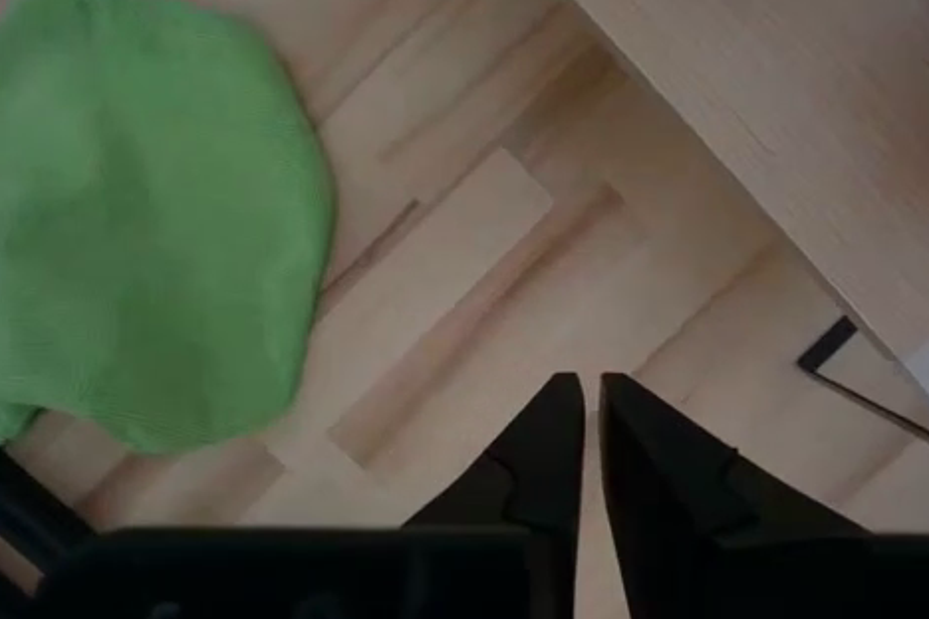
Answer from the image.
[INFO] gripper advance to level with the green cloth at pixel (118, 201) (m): 0.21
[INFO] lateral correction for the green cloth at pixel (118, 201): left
